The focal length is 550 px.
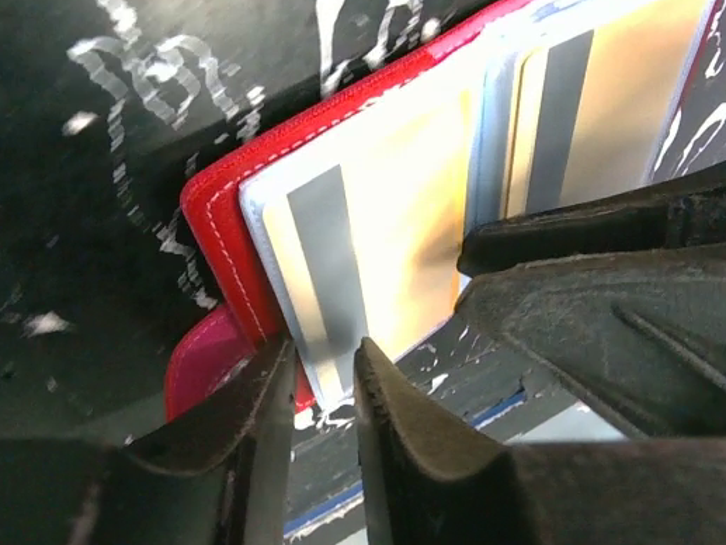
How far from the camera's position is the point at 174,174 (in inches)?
3.98

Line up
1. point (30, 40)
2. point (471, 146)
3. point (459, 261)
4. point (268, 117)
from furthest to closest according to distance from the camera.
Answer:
point (459, 261), point (471, 146), point (268, 117), point (30, 40)

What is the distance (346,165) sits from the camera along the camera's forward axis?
0.114 meters

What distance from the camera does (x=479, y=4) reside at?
4.70 inches

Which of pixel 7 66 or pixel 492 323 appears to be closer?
pixel 7 66

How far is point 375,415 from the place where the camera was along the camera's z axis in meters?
0.093

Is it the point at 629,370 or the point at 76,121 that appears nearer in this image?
the point at 76,121

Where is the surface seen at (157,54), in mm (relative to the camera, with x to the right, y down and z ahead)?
(-33, -35, 86)

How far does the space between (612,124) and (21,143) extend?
0.144m

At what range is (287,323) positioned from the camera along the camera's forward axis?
0.135 meters

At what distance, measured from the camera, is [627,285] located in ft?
0.408

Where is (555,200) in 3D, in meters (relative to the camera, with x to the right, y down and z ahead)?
(0.057, -0.022, 0.168)

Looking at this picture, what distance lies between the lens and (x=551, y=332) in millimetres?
134

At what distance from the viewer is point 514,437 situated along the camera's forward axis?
37.1cm

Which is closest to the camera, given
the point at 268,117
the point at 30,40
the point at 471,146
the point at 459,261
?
the point at 30,40

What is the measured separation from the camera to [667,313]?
0.411 feet

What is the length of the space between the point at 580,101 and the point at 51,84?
12.0 cm

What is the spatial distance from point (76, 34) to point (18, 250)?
39mm

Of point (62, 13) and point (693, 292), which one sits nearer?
point (62, 13)

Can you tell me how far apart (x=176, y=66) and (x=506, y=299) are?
0.088 m

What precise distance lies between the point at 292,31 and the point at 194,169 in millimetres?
31

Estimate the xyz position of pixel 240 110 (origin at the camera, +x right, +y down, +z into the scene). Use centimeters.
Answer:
(-2.3, -3.0, 10.1)

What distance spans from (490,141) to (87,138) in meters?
0.091
